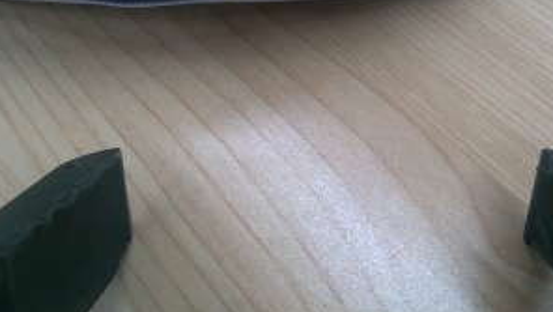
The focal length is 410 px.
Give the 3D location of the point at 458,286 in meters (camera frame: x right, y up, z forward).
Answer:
(0.041, -0.029, 0.090)

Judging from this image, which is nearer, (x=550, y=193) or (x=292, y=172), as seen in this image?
(x=550, y=193)

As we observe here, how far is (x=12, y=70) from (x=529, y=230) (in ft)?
0.475

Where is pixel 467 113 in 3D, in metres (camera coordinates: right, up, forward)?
(0.052, 0.012, 0.108)

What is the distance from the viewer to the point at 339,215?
98 mm

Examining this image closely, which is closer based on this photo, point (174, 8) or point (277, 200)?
point (277, 200)

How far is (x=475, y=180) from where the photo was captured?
0.100 meters

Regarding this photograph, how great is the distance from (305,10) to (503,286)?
0.305ft

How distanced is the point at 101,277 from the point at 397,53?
9.5 cm

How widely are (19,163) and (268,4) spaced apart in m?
0.083

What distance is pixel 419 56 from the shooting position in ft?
0.383

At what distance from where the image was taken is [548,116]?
10.7 centimetres

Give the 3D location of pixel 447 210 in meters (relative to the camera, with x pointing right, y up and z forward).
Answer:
(0.042, -0.013, 0.098)

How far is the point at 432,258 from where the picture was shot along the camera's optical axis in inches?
3.66

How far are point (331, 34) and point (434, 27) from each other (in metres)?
0.032

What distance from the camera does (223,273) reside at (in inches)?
3.67

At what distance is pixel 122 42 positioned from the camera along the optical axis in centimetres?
12.2

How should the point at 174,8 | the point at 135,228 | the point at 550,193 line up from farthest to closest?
the point at 174,8, the point at 135,228, the point at 550,193

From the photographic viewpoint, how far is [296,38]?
12.1cm

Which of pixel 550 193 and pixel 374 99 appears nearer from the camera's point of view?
pixel 550 193

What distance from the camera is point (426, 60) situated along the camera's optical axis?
11.6 centimetres

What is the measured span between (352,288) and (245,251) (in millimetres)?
26

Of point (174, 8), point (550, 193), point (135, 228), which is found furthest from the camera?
point (174, 8)
